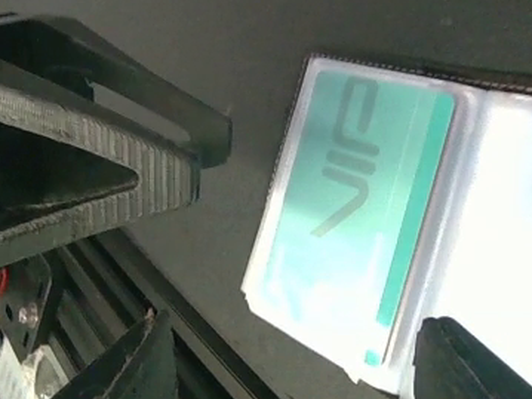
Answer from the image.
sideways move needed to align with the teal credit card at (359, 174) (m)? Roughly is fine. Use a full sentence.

The horizontal offset in the image from the tool tip to the teal credit card at (359, 174) is 0.02 m right.

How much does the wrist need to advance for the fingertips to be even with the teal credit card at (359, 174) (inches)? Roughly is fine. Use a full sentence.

Looking down the gripper's axis, the fingertips are behind the teal credit card at (359, 174) by 4 in.

